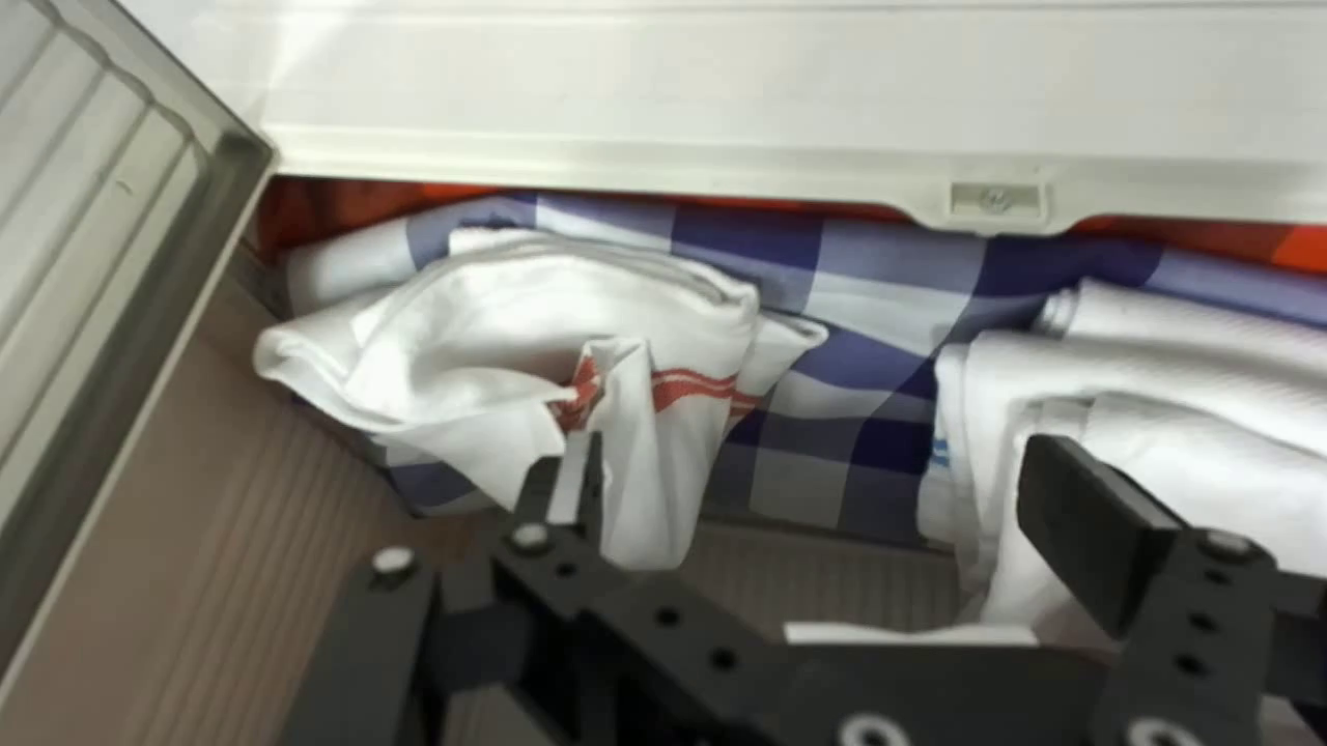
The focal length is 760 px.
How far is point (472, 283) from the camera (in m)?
0.22
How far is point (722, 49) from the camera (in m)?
0.20
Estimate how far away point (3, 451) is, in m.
0.15
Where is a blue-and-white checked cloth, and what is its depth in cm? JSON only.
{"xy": [905, 286], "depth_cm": 22.1}
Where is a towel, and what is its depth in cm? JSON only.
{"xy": [551, 335], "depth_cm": 23.1}
